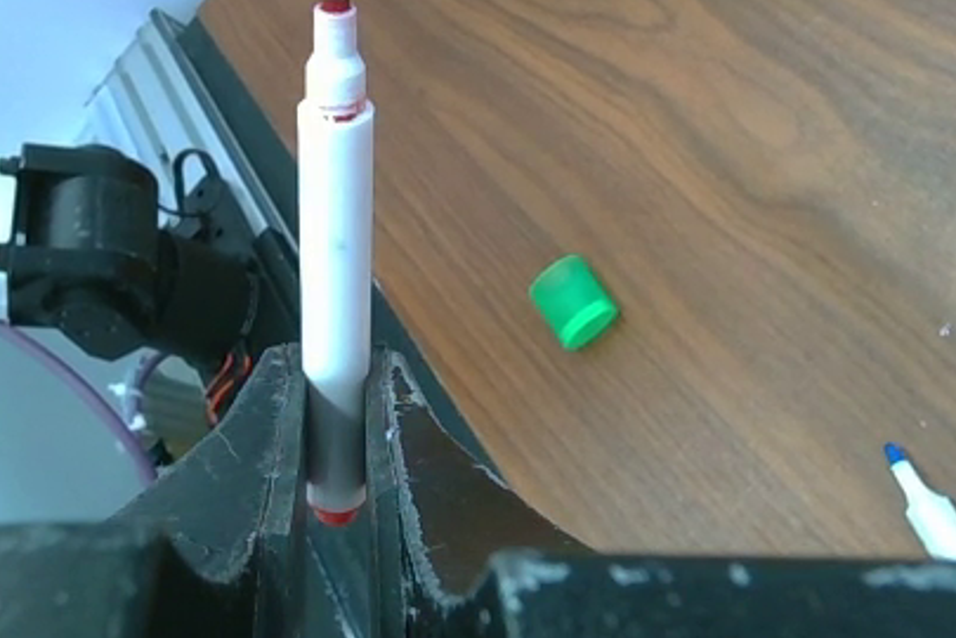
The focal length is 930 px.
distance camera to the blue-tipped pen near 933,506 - 27.7 cm
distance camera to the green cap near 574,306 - 37.1 cm
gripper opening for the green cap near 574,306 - 2.7 cm
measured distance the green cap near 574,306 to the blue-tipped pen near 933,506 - 13.9 cm
